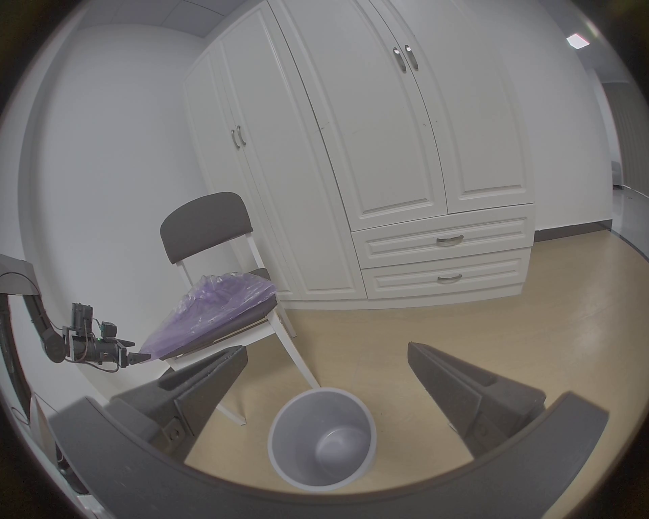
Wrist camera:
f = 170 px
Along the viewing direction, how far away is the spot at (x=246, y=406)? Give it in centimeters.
55.3 centimeters

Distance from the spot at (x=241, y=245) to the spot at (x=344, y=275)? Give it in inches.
25.9 inches

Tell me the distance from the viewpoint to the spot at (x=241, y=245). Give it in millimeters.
1029 millimeters

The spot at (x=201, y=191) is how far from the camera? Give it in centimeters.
92.7 centimeters

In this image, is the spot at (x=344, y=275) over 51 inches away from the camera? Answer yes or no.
no

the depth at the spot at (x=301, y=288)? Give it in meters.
1.013 meters

